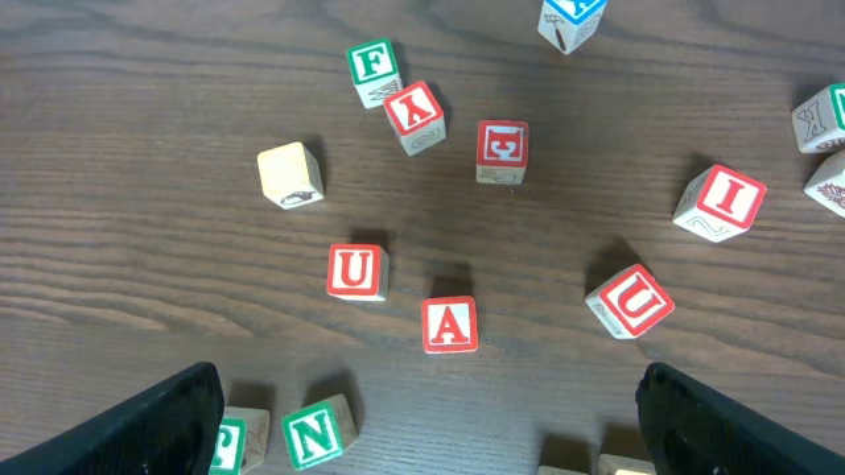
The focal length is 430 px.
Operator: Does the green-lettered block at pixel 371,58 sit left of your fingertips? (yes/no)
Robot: Yes
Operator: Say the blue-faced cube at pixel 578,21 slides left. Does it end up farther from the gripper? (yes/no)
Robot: No
